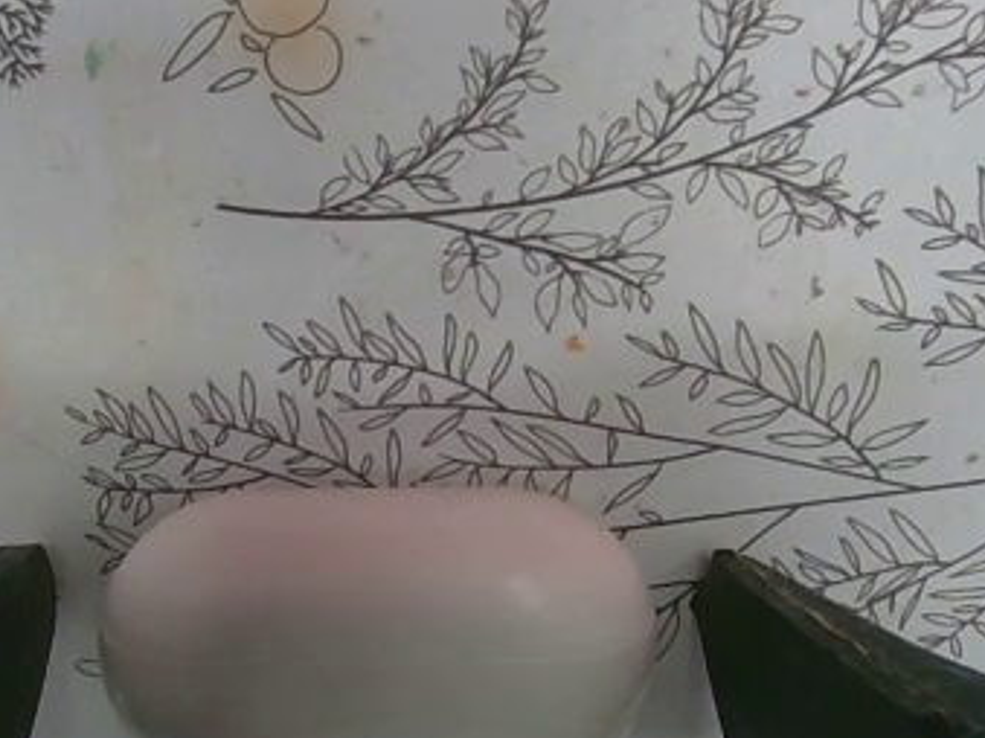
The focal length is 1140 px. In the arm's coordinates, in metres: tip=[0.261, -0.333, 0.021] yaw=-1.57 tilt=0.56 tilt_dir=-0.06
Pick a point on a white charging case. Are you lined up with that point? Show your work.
White charging case: at (431, 643)
Going straight down, the gripper lands at: (376, 581)
Offset right in the image ≈ 0.005 m
Offset up in the image ≈ 0.003 m
Image right, in the arm's axes = (cos(yaw), sin(yaw)) = (cos(-1.57), sin(-1.57)) = (0.001, -1.000)
Image up, in the arm's axes = (-sin(yaw), cos(yaw)) = (1.000, 0.001)
Move = offset right × image right + offset up × image up = 0.005 × (0.001, -1.000) + 0.003 × (1.000, 0.001) = (0.003, -0.005) m
New position = tip + move = (0.261, -0.333) + (0.003, -0.005) = (0.264, -0.338) m
Distance to move = √(0.003² + (-0.005)²) = 0.006 m
Lined up (within 0.02 m)? 0.006 < 0.02, so yes
